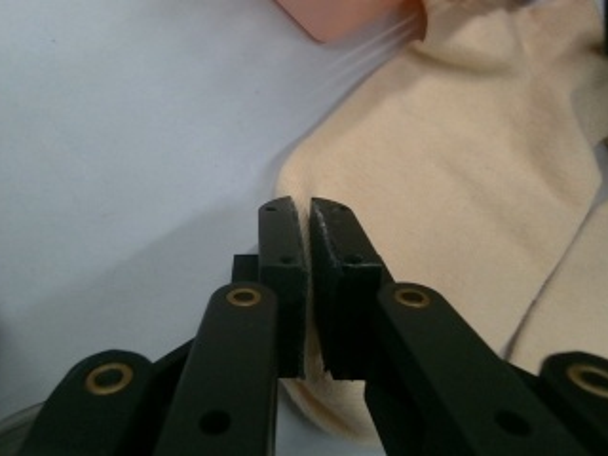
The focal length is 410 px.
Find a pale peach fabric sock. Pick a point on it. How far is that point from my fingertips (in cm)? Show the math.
Where the fingertips would meet: pixel (297, 235), depth ≈ 11.2 cm
Pale peach fabric sock: pixel (451, 149), depth ≈ 12.6 cm
Forward = object depth − fingertip depth = 12.6 − 11.2 = 1.4 cm
Right of the fingertips ≈ 4.9 cm
Down from the fingertips ≈ -2.6 cm
Straight-line distance = √(forward² + right² + down²) = √(1.4² + 4.9² + (-2.6)²) = 5.7 cm
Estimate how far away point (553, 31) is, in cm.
16.4
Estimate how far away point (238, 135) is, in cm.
12.3
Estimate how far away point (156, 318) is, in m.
0.100
